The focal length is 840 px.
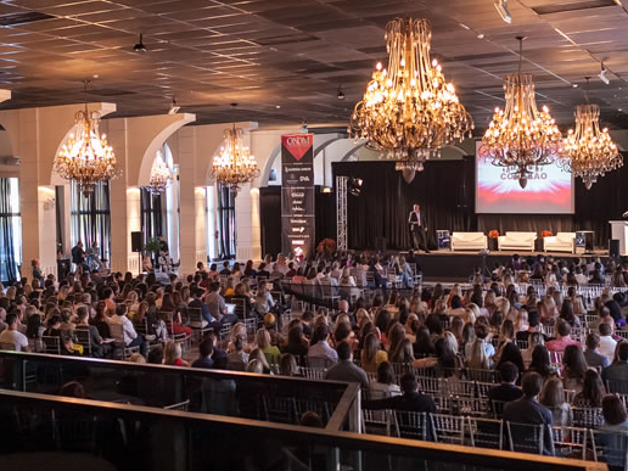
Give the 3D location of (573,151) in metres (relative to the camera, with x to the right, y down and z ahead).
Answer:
(4.56, -1.47, 14.76)

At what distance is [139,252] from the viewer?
73.6ft

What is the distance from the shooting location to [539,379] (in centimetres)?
639

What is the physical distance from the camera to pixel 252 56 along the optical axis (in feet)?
43.1

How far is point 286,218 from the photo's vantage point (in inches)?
951

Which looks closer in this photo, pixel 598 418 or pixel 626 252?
pixel 598 418

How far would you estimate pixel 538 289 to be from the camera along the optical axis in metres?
15.9

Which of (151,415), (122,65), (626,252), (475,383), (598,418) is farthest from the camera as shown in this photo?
(626,252)

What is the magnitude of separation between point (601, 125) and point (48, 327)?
63.8 feet

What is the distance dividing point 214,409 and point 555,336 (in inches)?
236

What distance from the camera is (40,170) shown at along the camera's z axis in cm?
1905

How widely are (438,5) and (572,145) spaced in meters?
6.11

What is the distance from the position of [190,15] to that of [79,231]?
19090 millimetres

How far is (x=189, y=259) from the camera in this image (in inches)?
942

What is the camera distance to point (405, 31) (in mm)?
7276

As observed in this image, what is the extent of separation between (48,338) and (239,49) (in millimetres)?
5074

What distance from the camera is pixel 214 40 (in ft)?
38.5

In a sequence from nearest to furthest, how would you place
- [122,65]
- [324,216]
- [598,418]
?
1. [598,418]
2. [122,65]
3. [324,216]

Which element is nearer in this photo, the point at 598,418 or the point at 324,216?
the point at 598,418

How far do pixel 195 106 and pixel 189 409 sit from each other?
15404mm

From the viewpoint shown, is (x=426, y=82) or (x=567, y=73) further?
(x=567, y=73)

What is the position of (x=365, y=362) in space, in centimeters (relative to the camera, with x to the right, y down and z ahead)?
(55, 134, 886)

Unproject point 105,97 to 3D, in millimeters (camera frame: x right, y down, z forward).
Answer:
(-4397, -2896, 17764)
